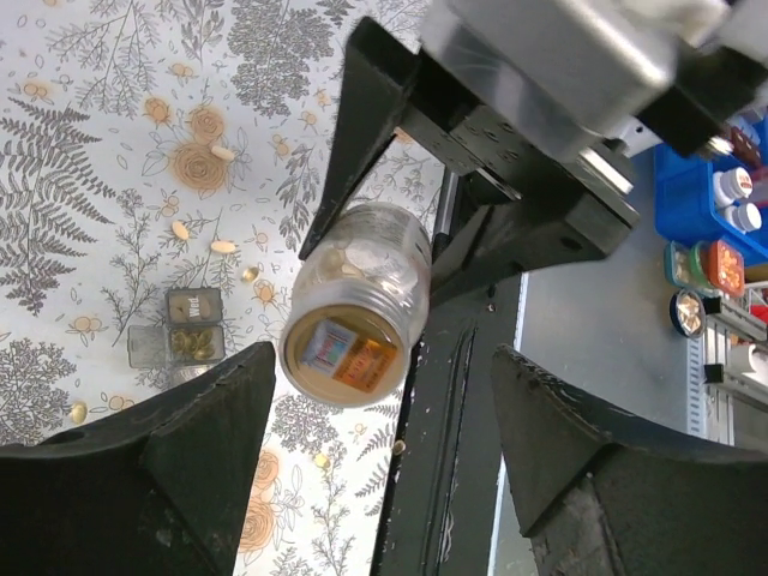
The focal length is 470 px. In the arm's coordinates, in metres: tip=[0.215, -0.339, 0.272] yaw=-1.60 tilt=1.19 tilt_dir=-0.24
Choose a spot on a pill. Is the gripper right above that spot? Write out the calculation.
Pill: at (220, 246)
Spot straight below the gripper: (379, 352)
Offset right in the picture ≈ -0.017 m
Offset up in the picture ≈ 0.117 m
Picture right, in the arm's axes = (cos(yaw), sin(yaw)) = (cos(-1.60), sin(-1.60)) = (-0.029, -1.000)
Picture up, in the arm's axes = (-sin(yaw), cos(yaw)) = (1.000, -0.029)
Move = offset right * picture right + offset up * picture up = -0.017 * (-0.029, -1.000) + 0.117 * (1.000, -0.029) = (0.117, 0.014) m
Target = tip + move = (0.215, -0.339) + (0.117, 0.014) = (0.332, -0.325) m
Length of the move = sqrt(0.117^2 + 0.014^2) = 0.118 m
Lined up (within 0.02 m)? 0.118 >= 0.02, so no
